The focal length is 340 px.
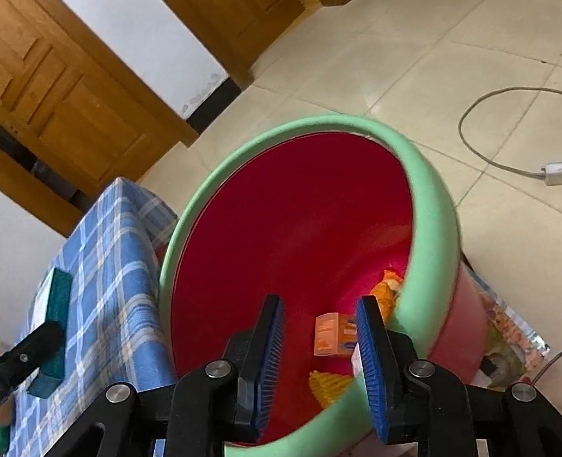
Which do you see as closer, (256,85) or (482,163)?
(482,163)

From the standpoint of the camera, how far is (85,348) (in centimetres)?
26.4

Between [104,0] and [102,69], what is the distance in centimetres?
43.1

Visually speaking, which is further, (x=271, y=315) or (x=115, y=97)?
(x=115, y=97)

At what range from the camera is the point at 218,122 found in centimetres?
177.8

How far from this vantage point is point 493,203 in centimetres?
64.7

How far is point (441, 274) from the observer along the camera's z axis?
0.402 feet

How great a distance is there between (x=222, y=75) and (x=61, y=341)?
5.989 feet

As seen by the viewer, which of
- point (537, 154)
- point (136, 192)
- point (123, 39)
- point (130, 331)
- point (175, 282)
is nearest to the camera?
point (130, 331)

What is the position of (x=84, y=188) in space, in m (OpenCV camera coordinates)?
(-1.374, -0.263, 2.046)

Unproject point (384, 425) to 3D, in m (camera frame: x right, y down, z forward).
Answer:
(0.022, 0.045, 0.065)

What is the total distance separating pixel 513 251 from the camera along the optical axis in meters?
0.568

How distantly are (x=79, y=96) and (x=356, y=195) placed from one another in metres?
1.994

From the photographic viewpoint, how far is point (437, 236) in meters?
0.129

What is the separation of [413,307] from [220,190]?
22.0cm

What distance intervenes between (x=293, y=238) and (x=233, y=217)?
0.221 ft

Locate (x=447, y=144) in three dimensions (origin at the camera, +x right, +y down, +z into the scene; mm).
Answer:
(446, -229, 812)

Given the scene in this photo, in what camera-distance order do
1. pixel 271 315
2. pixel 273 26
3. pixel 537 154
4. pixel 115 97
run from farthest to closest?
1. pixel 273 26
2. pixel 115 97
3. pixel 537 154
4. pixel 271 315

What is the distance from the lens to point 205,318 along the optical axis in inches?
11.85

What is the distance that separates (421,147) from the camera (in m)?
0.860

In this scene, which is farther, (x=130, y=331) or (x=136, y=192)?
(x=136, y=192)

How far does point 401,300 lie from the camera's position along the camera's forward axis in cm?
12.2

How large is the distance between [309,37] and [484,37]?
1099 mm
